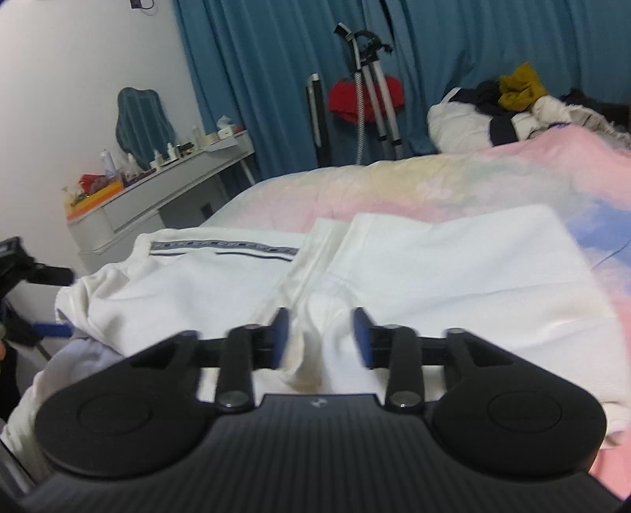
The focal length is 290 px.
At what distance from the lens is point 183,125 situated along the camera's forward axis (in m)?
1.758

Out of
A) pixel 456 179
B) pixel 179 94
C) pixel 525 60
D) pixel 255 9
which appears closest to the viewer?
pixel 456 179

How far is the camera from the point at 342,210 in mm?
522

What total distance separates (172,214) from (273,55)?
1207 millimetres

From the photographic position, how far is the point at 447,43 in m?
1.118

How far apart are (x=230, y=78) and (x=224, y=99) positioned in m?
0.155

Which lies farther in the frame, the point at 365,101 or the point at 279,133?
the point at 279,133

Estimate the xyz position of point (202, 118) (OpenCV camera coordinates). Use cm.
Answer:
(-89.3, -97.2, 190.1)

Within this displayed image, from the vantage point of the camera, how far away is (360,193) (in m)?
0.546

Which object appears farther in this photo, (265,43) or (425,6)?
(265,43)

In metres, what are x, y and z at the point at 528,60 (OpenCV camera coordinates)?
(1.048, -0.960, 0.971)

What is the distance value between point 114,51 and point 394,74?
1.763 metres

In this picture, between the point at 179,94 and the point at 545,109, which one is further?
the point at 179,94

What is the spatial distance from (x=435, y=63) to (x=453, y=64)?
0.312 feet

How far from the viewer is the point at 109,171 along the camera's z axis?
118.3 cm

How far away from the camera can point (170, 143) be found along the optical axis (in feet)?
5.313

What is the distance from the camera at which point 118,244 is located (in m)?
1.051

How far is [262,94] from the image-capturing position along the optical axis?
1.705 m

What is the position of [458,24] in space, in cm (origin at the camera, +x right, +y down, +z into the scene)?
(68.5, -113.3, 103.0)

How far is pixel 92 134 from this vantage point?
119.5cm

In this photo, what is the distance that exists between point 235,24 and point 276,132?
0.850m

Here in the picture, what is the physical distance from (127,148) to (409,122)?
1.641 metres

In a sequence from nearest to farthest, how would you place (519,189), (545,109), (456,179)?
(519,189) → (456,179) → (545,109)
